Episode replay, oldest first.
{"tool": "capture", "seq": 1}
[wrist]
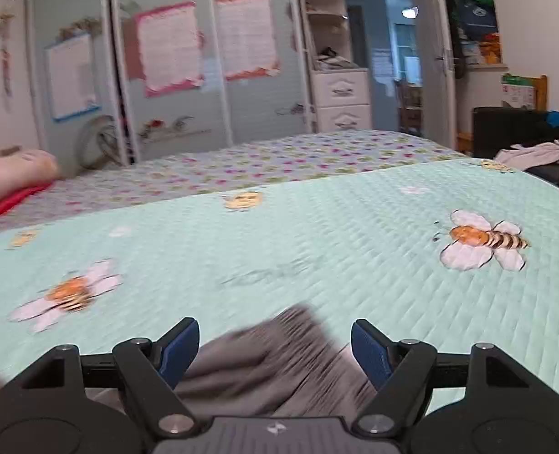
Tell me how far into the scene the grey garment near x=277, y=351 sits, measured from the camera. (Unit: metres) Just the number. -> 0.267
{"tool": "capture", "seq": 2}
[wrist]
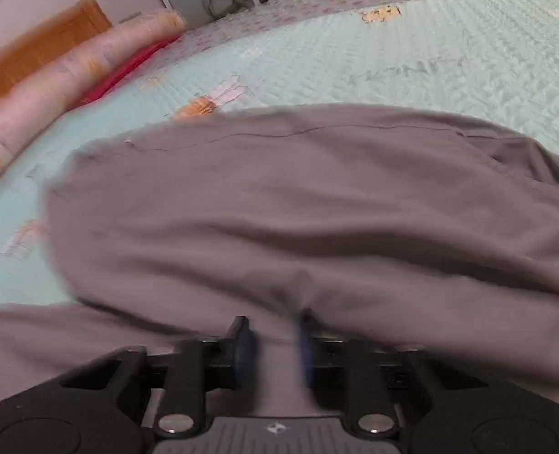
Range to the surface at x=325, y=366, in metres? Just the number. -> 0.085
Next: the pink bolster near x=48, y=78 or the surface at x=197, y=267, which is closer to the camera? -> surface at x=197, y=267
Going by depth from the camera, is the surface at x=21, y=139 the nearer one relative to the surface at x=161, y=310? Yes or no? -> no
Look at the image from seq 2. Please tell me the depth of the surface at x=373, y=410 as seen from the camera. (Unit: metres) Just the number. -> 0.058
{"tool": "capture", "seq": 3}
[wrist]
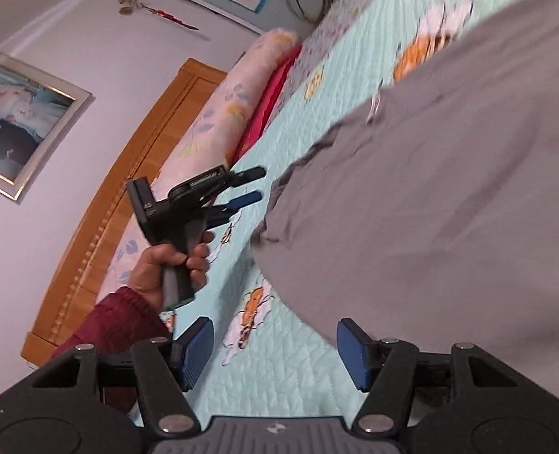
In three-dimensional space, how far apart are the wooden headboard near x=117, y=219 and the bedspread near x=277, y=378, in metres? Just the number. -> 1.355
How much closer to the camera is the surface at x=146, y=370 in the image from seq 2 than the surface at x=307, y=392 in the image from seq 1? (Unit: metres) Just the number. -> 0.125
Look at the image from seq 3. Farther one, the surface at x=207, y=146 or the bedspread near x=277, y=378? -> surface at x=207, y=146
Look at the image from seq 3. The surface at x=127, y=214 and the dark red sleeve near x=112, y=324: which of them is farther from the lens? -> surface at x=127, y=214
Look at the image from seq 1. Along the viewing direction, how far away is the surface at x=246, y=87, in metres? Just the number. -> 2.195
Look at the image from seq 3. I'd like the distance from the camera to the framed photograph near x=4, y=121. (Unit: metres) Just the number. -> 1.344
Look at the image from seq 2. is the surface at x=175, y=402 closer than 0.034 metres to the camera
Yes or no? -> no
